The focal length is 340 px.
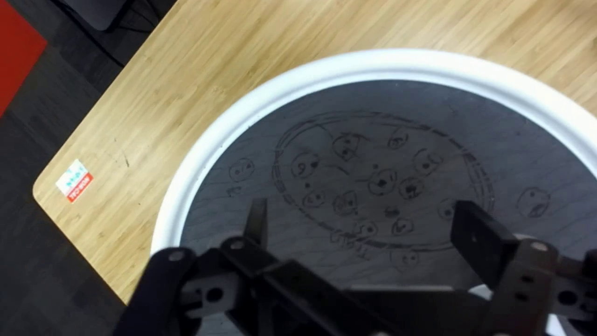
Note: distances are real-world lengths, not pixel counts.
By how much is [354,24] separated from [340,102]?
0.681 ft

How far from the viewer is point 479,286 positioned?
191 millimetres

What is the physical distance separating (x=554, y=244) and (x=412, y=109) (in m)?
0.107

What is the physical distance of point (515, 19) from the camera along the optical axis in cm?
33.7

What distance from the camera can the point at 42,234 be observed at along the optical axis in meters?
1.593

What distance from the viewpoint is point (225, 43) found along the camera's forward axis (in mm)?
400

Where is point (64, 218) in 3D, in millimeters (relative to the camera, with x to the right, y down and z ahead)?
(-316, 66, 461)

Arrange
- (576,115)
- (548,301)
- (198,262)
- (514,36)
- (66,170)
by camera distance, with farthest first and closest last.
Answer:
(66,170), (514,36), (576,115), (198,262), (548,301)

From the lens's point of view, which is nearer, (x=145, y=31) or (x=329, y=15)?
(x=329, y=15)

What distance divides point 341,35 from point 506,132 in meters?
0.235

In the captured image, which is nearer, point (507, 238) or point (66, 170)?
point (507, 238)

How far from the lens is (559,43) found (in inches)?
13.03

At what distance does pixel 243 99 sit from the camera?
0.208 meters

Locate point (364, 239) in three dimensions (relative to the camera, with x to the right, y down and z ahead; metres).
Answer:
(0.040, 0.042, 0.208)

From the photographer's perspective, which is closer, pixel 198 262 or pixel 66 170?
pixel 198 262

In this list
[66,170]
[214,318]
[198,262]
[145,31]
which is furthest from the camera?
[145,31]

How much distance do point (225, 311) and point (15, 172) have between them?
1.943m

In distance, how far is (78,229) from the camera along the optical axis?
1.500 ft

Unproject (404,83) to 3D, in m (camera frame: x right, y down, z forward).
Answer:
(0.060, -0.048, 0.193)

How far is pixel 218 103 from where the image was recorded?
40.7 centimetres

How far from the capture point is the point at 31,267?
1.626 metres

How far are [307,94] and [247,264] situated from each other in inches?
4.99

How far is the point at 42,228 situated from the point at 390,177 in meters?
1.885
